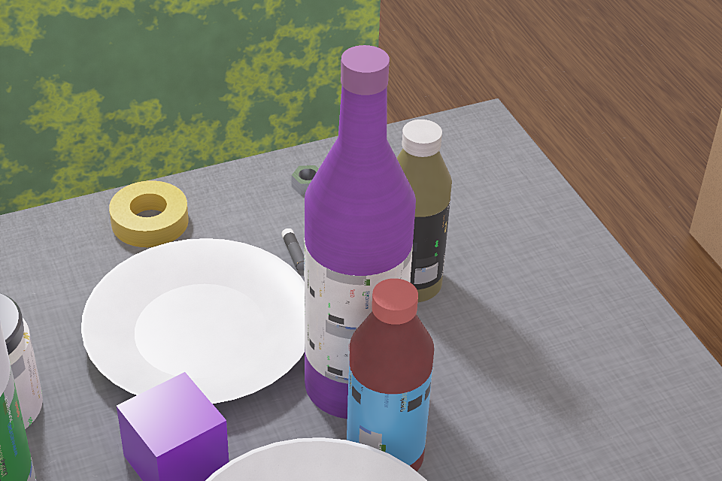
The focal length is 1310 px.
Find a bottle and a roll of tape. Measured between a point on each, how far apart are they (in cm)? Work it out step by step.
Bottle: pixel (353, 228), depth ≈ 86.5 cm
Roll of tape: pixel (149, 226), depth ≈ 111.8 cm
Difference in the image plane ≈ 17.5 cm
Depth difference = 111.8 - 86.5 = 25.3 cm
Total distance = √(difference in the image plane² + depth difference²) = √(17.5² + 25.3²) = 30.8 cm
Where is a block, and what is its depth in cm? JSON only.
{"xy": [173, 433], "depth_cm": 90.5}
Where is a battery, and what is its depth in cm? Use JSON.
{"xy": [294, 248], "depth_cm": 111.6}
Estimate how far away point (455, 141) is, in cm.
124.9
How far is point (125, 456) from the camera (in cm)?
95.7
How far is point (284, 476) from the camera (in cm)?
91.7
